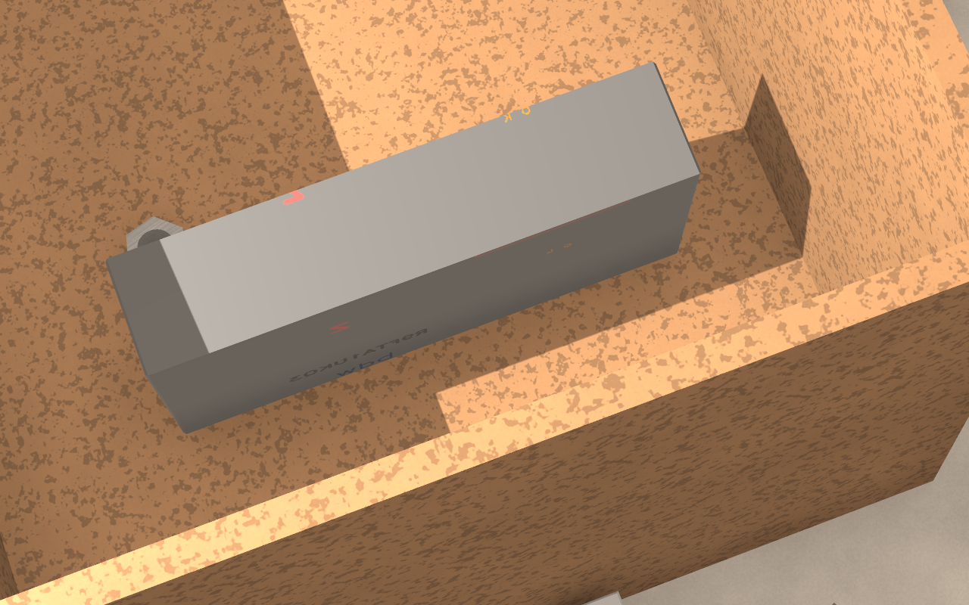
Depth estimate for the box at pixel 409,249, please. Give it in centimetres. A rough figure will do.
71
Depth estimate for point 576,146, please. Give it in centimetres. A rough figure will do.
72
Depth estimate for point 349,430, please. Give it in centimetres. A rough figure will do.
79
